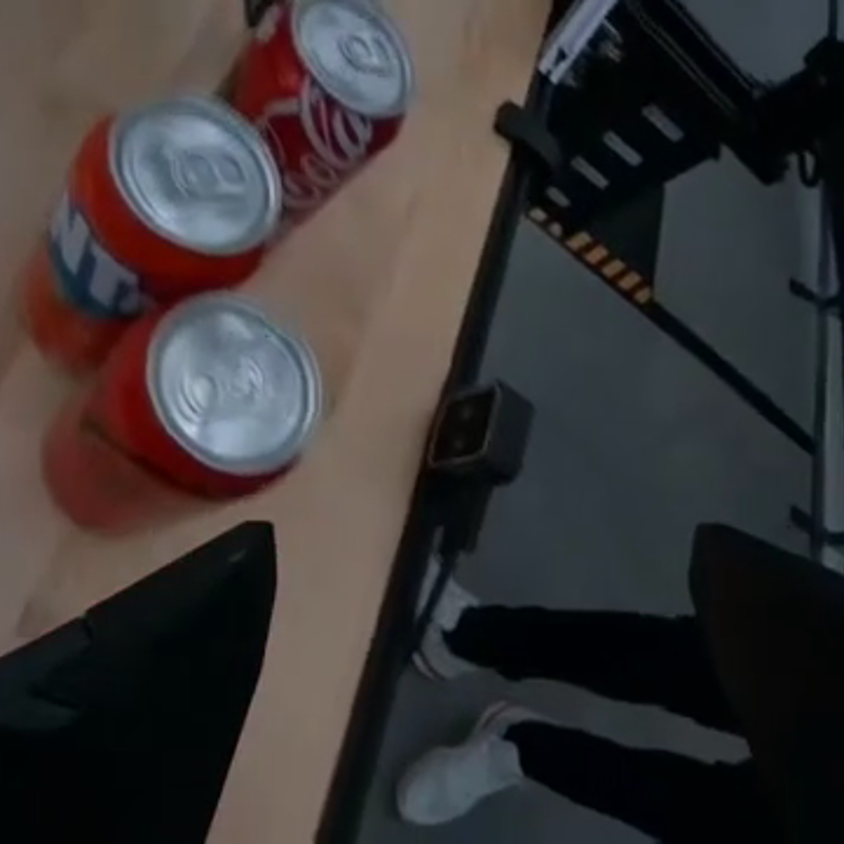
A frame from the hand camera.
Query: What's the depth of the Coca-Cola can near (x=324, y=78) in this frame?
Result: about 27.0 cm
Query: Lateral offset direction of the orange-sided can near (x=193, y=420) relative to the TCP: left or right?
Result: left
Query: By how much should the gripper move forward to bring its tips level with the orange-sided can near (x=193, y=420)?
Result: about 10.4 cm
